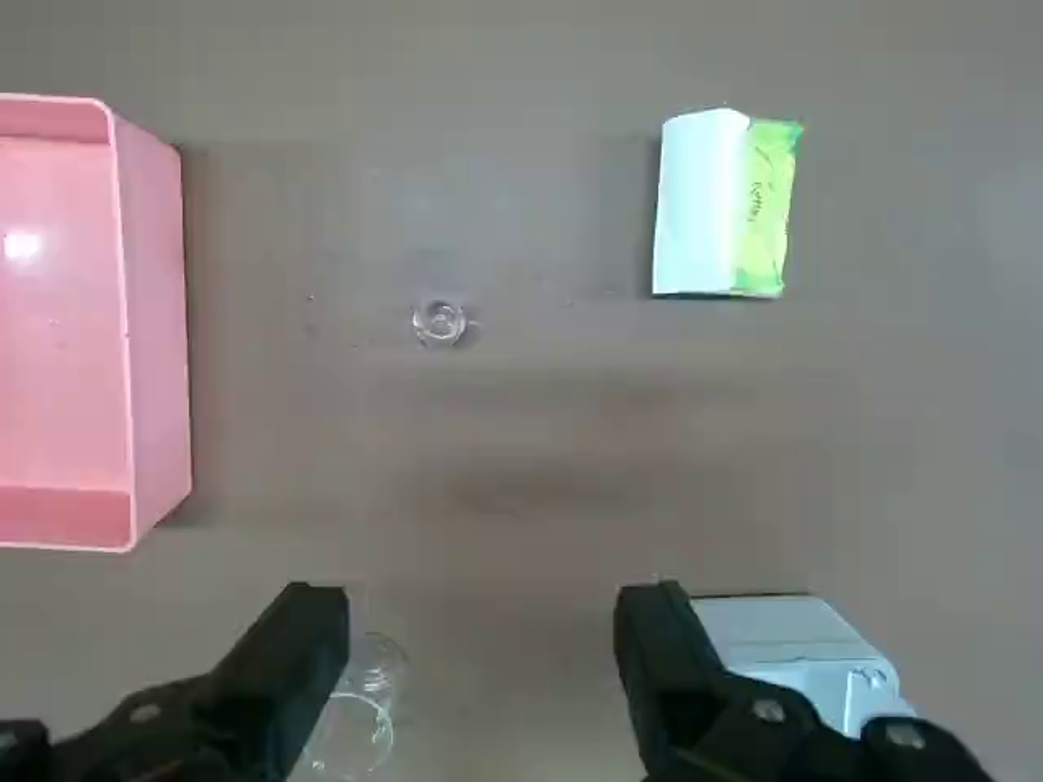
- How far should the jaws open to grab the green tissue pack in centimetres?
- Probably around 10.3 cm.
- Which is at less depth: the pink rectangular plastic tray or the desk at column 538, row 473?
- Closer: the pink rectangular plastic tray
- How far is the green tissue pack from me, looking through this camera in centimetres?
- It's about 45.6 cm away.
